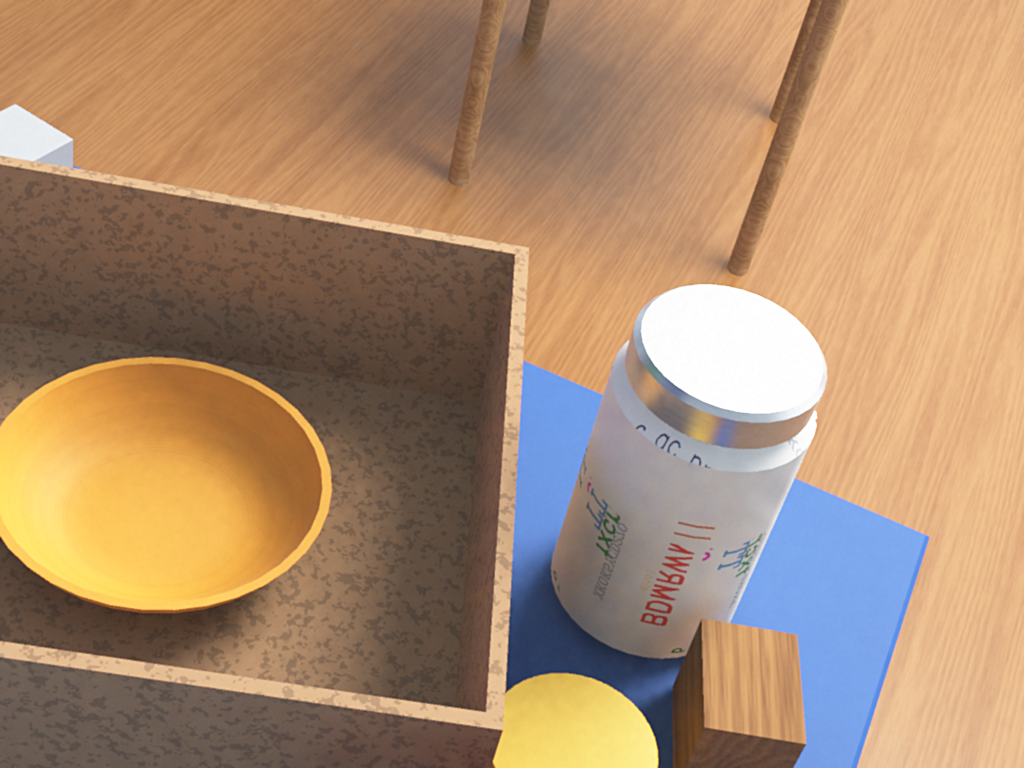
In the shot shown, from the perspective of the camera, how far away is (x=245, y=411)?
1.852ft

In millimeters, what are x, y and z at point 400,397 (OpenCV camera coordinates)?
(-41, 5, 608)

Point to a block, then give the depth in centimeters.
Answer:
[738,699], 49.3 centimeters

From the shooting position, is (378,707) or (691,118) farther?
(691,118)

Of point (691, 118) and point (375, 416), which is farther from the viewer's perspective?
point (691, 118)

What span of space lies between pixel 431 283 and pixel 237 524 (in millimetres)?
108

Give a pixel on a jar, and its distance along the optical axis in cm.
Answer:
(686, 467), 47.9 cm

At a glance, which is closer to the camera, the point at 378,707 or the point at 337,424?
the point at 378,707

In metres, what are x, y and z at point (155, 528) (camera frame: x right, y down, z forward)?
(-0.116, 0.047, 0.537)

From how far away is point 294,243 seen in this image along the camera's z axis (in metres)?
0.566

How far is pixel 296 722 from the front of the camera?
16.72 inches

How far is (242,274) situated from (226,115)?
1627 millimetres

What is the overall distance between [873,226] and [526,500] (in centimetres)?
174.6

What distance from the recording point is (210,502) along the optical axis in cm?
54.9

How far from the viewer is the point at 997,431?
1981mm

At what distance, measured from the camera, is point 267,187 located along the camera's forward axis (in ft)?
6.746

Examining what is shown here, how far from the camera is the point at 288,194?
2054mm

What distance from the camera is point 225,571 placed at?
52.8 cm

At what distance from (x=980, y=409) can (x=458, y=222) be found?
2.247 ft
